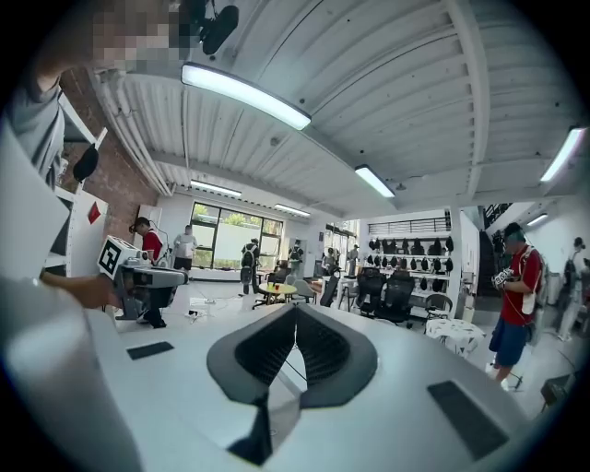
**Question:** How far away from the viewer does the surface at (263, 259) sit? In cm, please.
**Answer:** around 523.8 cm

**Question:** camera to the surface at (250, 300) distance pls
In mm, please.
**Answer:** around 3090 mm

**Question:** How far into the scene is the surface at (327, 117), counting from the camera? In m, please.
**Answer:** around 1.371 m

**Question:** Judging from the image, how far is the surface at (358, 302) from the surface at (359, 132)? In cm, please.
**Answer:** around 283.2 cm

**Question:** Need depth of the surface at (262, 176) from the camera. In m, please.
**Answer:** around 2.984 m

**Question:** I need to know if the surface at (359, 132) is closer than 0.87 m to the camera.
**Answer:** no

